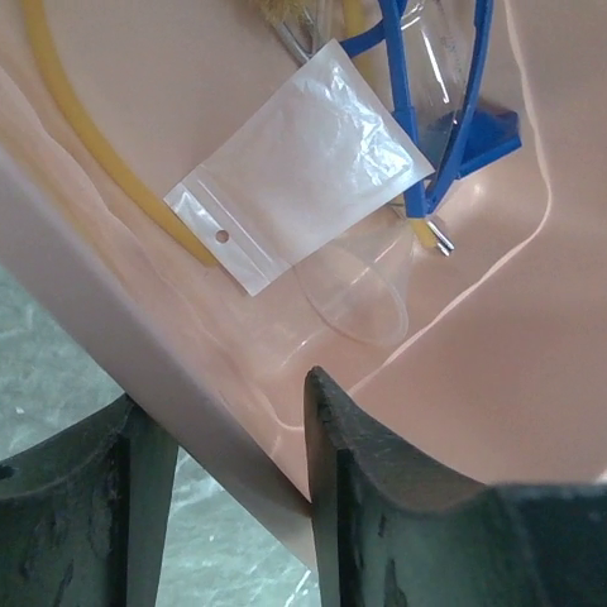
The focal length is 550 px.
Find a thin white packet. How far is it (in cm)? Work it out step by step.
Pixel: (320, 158)
Edge pixels: (204, 243), (382, 106)
Size in pixels = √((382 - 204)² + (243 - 106)²) = 225 px
Physical size ≈ 8.5 cm
Distance from the camera = focal length × physical size / size in pixels = 550 × 8.5 / 225 = 20.8 cm
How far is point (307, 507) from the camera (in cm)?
12.7
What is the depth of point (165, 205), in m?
0.213
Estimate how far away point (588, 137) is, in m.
0.210
